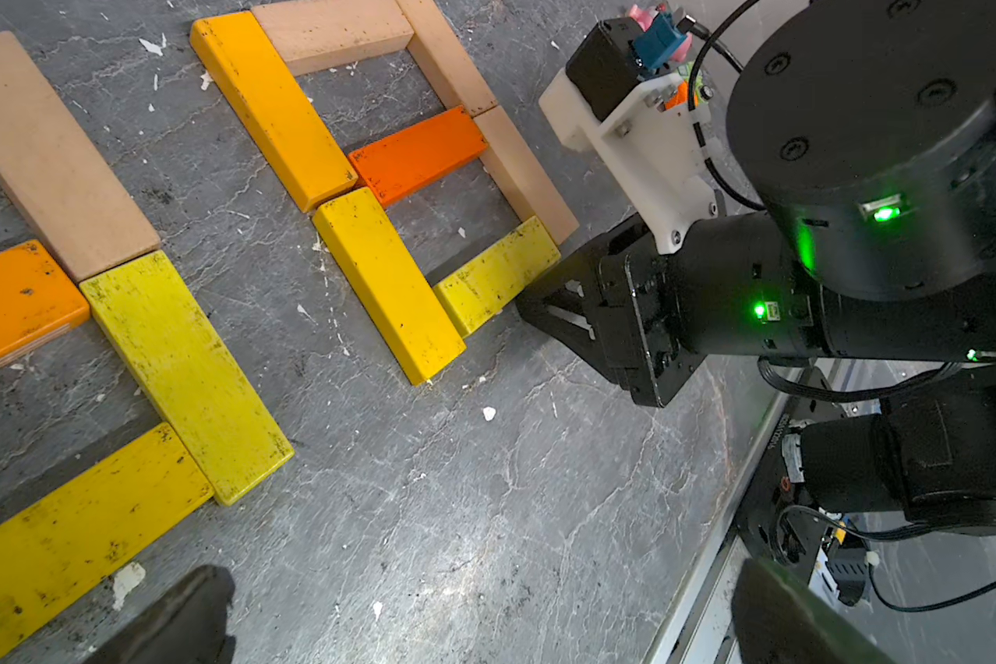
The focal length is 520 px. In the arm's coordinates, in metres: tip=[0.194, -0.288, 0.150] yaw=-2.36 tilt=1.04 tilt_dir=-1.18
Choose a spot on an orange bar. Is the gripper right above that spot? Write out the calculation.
Orange bar: at (428, 150)
Spot straight below the gripper: (292, 592)
Offset right in the picture ≈ 0.036 m
Offset up in the picture ≈ 0.202 m
Picture right, in the arm's axes = (cos(yaw), sin(yaw)) = (cos(-2.36), sin(-2.36)) = (-0.710, -0.704)
Picture up, in the arm's axes = (-sin(yaw), cos(yaw)) = (0.704, -0.710)
Move = offset right × picture right + offset up × picture up = 0.036 × (-0.710, -0.704) + 0.202 × (0.704, -0.710) = (0.117, -0.169) m
Goal = tip + move = (0.194, -0.288) + (0.117, -0.169) = (0.311, -0.457) m
Distance to move = √(0.117² + (-0.169)²) = 0.206 m
Lined up (within 0.02 m)? 0.206 ≥ 0.02, so no
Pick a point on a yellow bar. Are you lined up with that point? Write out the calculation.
Yellow bar: at (142, 302)
Spot straight below the gripper: (292, 592)
Offset right in the picture ≈ -0.072 m
Offset up in the picture ≈ 0.088 m
Picture right, in the arm's axes = (cos(yaw), sin(yaw)) = (cos(-2.36), sin(-2.36)) = (-0.710, -0.704)
Picture up, in the arm's axes = (-sin(yaw), cos(yaw)) = (0.704, -0.710)
Move = offset right × picture right + offset up × picture up = -0.072 × (-0.710, -0.704) + 0.088 × (0.704, -0.710) = (0.113, -0.012) m
Goal = tip + move = (0.194, -0.288) + (0.113, -0.012) = (0.307, -0.300) m
Distance to move = √(0.113² + (-0.012)²) = 0.114 m
Lined up (within 0.02 m)? 0.114 ≥ 0.02, so no
